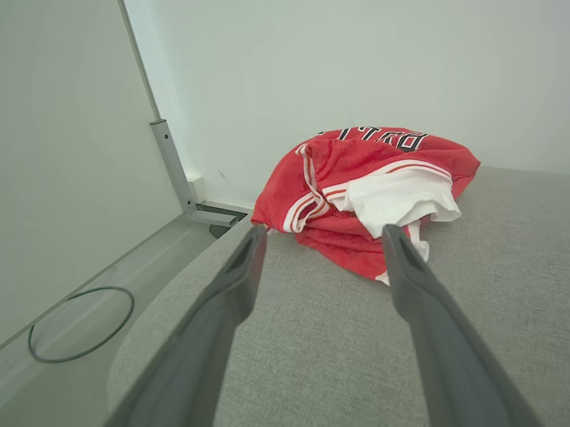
Query: Compute the depth of the garment seen at (364,190) in camera coordinates.
Options: 39.2 cm | 55.6 cm | 27.7 cm
Result: 27.7 cm
Query: Camera-to-point (214,81) range?
Options: 163.1 cm | 21.5 cm | 42.2 cm | 83.0 cm
Result: 83.0 cm
Query: Distance, point (243,57) to the garment seen at (364,190)?
Options: 103.1 cm | 63.2 cm | 38.7 cm
Result: 63.2 cm
